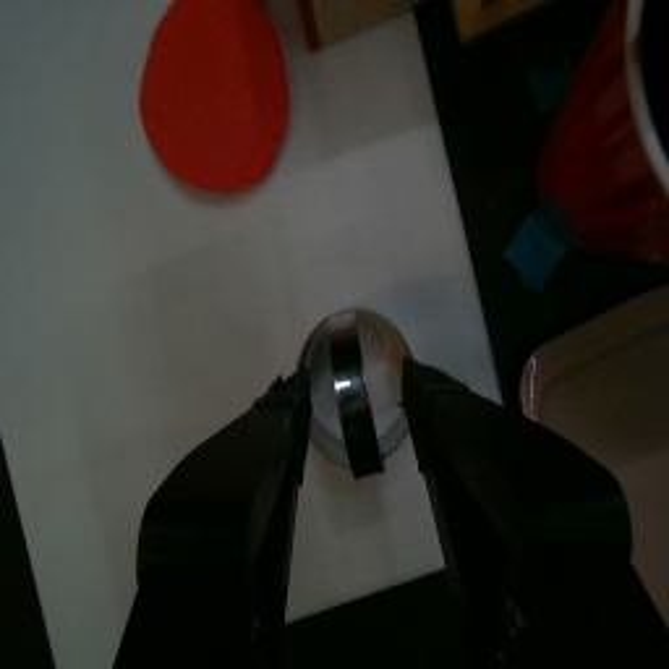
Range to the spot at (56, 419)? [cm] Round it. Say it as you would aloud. Nineteen centimetres.
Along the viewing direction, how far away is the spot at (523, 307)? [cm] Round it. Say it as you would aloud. Seventeen centimetres.
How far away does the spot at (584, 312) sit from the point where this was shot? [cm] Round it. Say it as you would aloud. Seventeen centimetres.
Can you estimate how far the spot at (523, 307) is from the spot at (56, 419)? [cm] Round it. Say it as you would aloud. Twenty-two centimetres.
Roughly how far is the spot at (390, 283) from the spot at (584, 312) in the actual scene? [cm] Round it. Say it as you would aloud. Eight centimetres.
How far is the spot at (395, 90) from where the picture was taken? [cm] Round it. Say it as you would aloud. Seventeen centimetres.
